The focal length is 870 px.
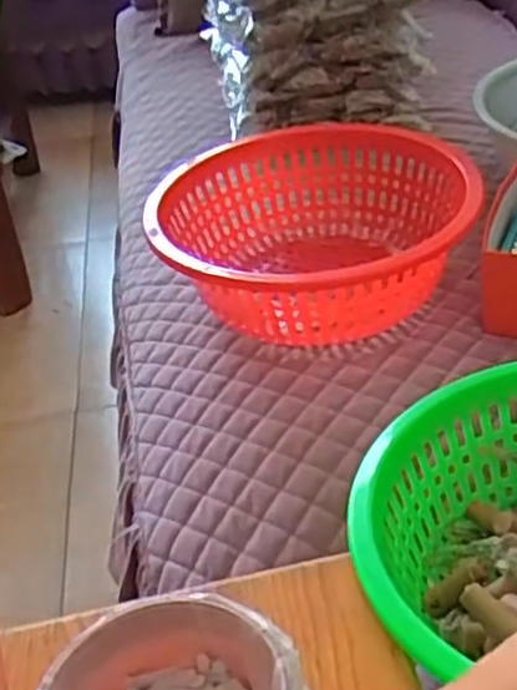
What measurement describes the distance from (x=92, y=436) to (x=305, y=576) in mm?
992

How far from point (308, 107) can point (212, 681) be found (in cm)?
86.8

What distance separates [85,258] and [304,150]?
1.028m

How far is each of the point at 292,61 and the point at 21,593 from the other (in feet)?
2.630

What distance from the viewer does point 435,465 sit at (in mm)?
657

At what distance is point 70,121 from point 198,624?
2174mm

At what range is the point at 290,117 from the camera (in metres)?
1.180

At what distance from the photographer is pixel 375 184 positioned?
975mm

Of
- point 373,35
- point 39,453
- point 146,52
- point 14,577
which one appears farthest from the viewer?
point 146,52

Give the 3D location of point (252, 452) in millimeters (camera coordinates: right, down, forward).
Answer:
(-5, 92, 747)

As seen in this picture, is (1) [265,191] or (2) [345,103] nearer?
(1) [265,191]

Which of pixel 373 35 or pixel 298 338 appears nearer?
pixel 298 338

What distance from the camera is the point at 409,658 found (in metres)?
0.481

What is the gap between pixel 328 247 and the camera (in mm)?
981

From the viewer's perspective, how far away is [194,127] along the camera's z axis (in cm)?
130.5

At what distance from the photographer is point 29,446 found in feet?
4.855

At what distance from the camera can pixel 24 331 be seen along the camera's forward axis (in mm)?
1723

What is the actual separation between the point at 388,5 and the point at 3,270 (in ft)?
3.146

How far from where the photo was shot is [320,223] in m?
1.000

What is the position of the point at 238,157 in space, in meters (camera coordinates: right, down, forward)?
(-0.022, -0.208, 0.968)

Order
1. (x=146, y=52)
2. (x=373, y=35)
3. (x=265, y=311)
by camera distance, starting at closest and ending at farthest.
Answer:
(x=265, y=311) → (x=373, y=35) → (x=146, y=52)

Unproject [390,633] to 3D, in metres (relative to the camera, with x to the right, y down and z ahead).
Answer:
(0.075, 0.163, 0.492)

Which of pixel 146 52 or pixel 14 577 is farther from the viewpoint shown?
pixel 146 52
